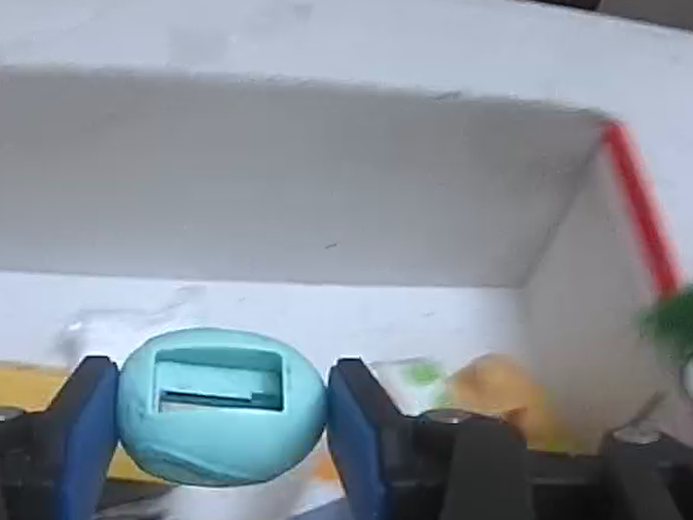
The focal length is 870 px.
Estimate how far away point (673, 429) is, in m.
0.241
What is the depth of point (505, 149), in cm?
31.2
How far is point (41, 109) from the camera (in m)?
0.294
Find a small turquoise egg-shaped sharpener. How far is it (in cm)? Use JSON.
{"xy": [211, 407], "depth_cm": 14.4}
